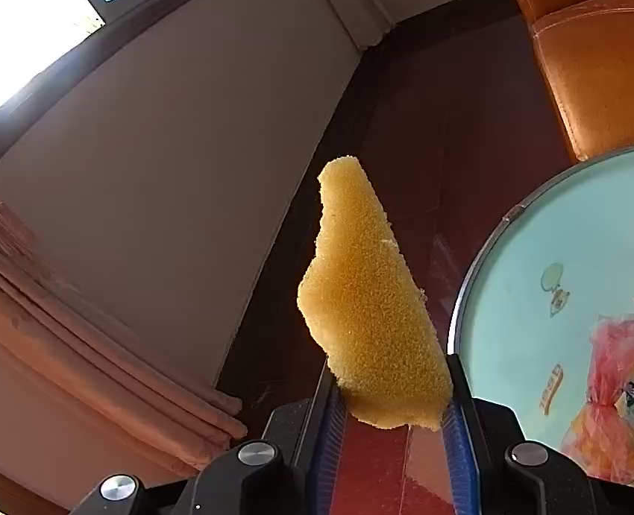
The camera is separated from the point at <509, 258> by 231 millimeters.
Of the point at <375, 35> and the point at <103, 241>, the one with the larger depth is the point at <375, 35>.
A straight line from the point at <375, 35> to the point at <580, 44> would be 1750 millimeters long.
